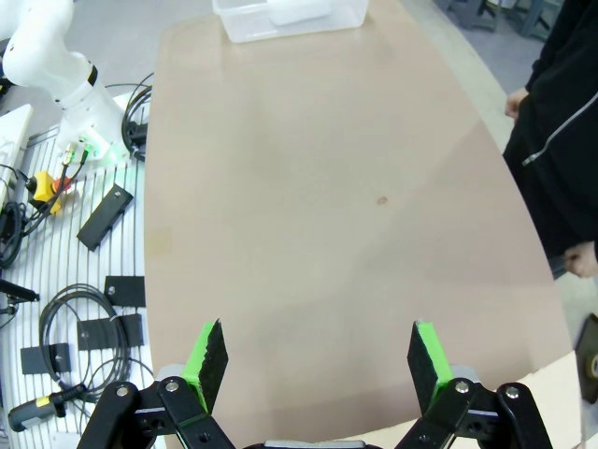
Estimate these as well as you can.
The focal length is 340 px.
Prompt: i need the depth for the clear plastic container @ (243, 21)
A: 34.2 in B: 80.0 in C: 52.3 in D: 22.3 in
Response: D

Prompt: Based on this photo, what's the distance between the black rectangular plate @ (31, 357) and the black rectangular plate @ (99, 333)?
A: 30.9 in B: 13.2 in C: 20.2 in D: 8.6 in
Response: D

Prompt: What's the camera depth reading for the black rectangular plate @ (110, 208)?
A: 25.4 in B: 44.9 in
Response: A

